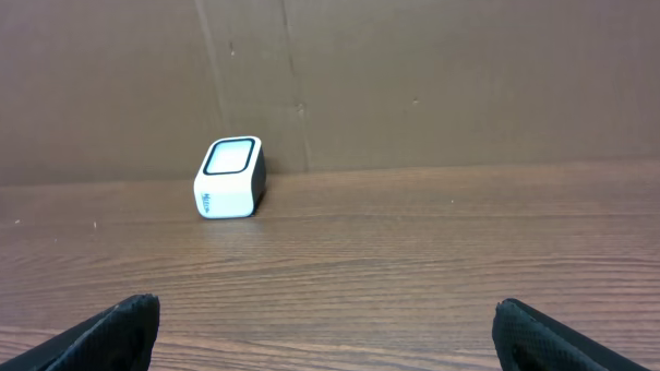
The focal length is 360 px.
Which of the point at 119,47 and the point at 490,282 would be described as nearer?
the point at 490,282

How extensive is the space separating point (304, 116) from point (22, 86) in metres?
0.576

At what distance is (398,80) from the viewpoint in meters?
0.571

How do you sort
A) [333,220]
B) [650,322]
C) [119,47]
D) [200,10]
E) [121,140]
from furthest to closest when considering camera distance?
[121,140]
[119,47]
[200,10]
[333,220]
[650,322]

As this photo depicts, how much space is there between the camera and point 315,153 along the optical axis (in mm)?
648

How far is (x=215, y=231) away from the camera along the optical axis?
0.506m

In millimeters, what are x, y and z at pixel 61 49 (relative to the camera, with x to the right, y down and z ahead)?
(-495, -251, 641)

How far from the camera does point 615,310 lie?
30.9 centimetres

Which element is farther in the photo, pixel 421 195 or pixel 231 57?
pixel 231 57

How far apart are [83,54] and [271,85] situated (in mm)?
359

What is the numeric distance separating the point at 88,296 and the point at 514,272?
0.474 metres

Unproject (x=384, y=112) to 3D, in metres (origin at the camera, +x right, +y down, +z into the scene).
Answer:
(0.092, -0.122, 0.597)

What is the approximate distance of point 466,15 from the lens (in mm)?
517

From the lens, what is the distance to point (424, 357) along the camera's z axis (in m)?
0.289

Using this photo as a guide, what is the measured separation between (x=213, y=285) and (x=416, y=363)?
0.767 ft

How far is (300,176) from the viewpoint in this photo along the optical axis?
2.129 ft

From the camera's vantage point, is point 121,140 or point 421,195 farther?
point 121,140

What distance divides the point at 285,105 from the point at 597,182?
49.5 cm

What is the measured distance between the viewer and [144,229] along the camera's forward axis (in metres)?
0.533

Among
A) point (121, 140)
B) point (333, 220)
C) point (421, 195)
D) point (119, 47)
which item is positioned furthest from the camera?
point (121, 140)

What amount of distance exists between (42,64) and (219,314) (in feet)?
2.112

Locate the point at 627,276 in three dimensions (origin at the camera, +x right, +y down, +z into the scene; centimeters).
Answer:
(28.9, 8.8, 34.3)

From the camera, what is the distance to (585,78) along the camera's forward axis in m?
0.527
